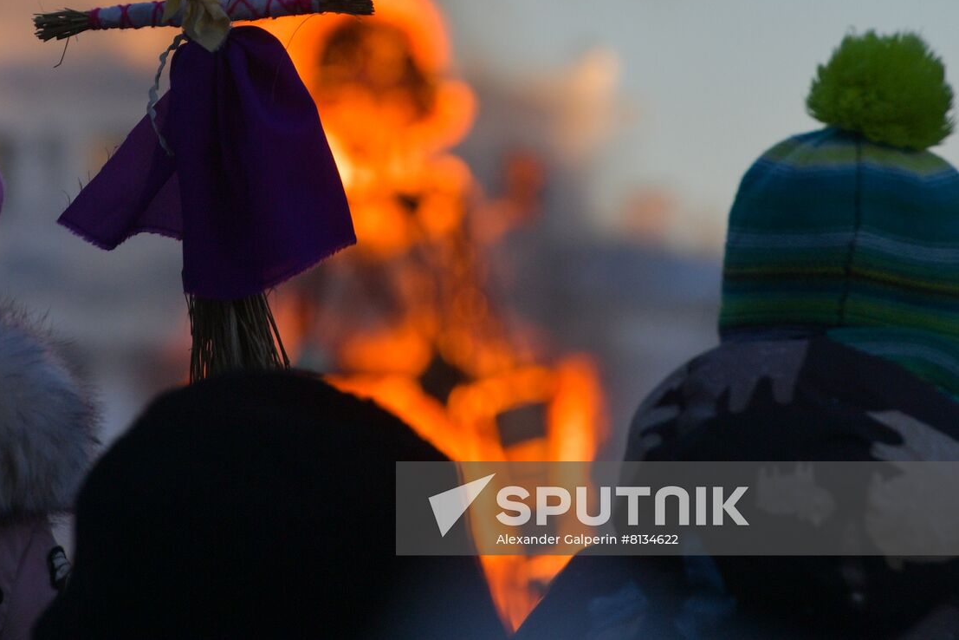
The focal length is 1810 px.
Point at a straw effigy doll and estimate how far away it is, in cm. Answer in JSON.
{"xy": [219, 152], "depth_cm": 127.4}
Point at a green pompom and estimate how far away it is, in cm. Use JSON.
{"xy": [884, 91], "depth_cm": 124.1}
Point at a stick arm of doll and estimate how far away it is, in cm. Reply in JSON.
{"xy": [231, 6], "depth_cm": 126.7}
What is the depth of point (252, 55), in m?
1.282
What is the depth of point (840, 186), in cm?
120.2
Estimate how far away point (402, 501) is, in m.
0.976
